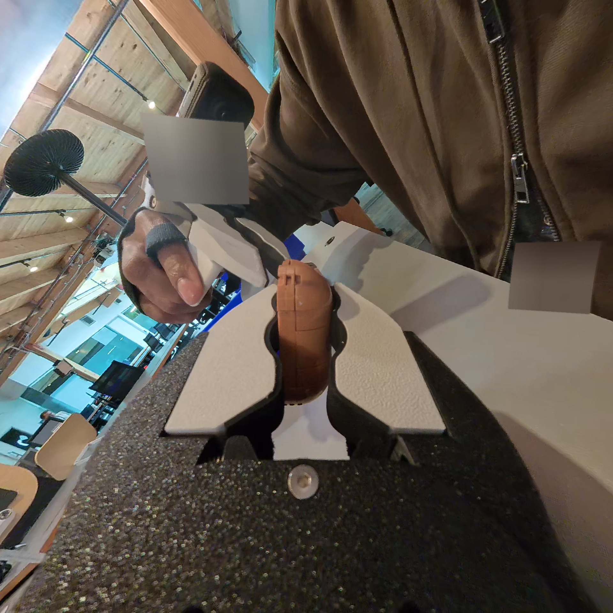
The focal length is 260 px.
Query: hey which is further back, the surface at (242, 312) or the surface at (578, 158)
Result: the surface at (578, 158)
Query: Between the surface at (307, 223) and the surface at (374, 187), how far is it?
Result: about 333.7cm
Query: Is the surface at (73, 34) further away from the camera than the surface at (180, 308)? Reply YES or NO.
Result: YES
Query: The surface at (8, 458) and the surface at (374, 187): which is further from the camera?
Result: the surface at (8, 458)
Query: Tell me the distance from the camera to the surface at (307, 223).
Result: about 41.2cm
Query: Compute the norm of the vector from the surface at (8, 458) to the surface at (578, 158).
Result: about 730.2cm
Query: Please estimate how far the surface at (242, 312) lies from the surface at (180, 308).
Result: about 13.6cm
